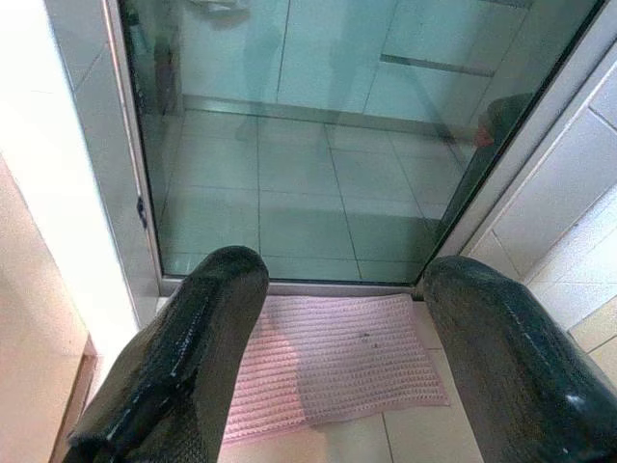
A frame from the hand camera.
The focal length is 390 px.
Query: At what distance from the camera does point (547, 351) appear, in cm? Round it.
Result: 6 centimetres.
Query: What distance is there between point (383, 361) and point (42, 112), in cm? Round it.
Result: 75 centimetres.
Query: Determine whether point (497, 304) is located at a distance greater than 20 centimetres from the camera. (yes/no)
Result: No.
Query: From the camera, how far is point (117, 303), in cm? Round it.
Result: 61 centimetres.
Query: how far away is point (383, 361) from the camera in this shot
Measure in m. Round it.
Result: 0.86 metres.
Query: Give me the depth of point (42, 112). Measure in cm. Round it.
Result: 36 centimetres.
